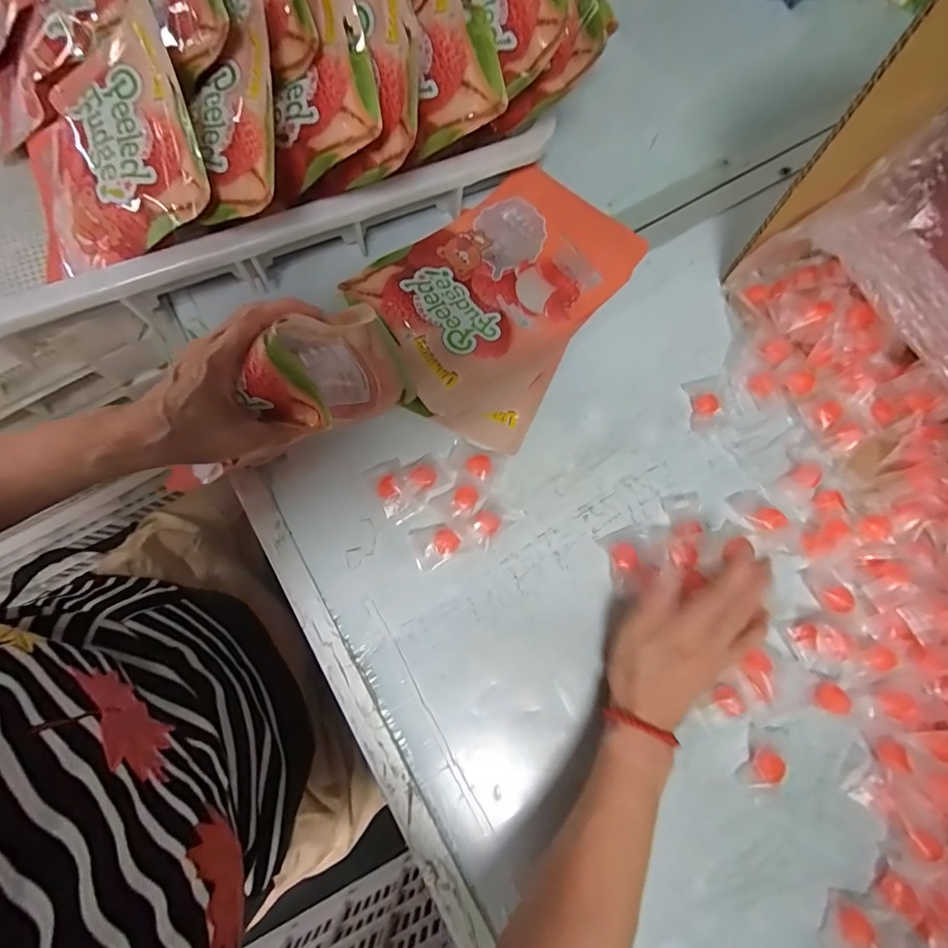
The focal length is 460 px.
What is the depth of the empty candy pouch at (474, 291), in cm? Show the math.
Edges: (400, 346), (608, 215)
Physical size: about 23.1 cm
Size in pixels = sqrt((608 - 400)^2 + (346 - 215)^2) = 246 px
Depth = focal length * physical size / size in pixels = 460 * 23.1 / 246 = 43.2 cm
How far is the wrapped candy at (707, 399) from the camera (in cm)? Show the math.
Edges: (702, 378), (714, 428)
Physical size: about 4.6 cm
Size in pixels = sqrt((714 - 702)^2 + (428 - 378)^2) = 51 px
Depth = focal length * physical size / size in pixels = 460 * 4.6 / 51 = 41.5 cm
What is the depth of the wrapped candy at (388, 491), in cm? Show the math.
Edges: (382, 463), (401, 522)
Physical size: about 5.3 cm
Size in pixels = sqrt((401 - 382)^2 + (522 - 463)^2) = 62 px
Depth = focal length * physical size / size in pixels = 460 * 5.3 / 62 = 39.3 cm
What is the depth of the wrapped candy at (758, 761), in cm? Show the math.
Edges: (762, 727), (762, 790)
Physical size: about 4.7 cm
Size in pixels = 790 - 727 = 63 px
Depth = focal length * physical size / size in pixels = 460 * 4.7 / 63 = 34.3 cm
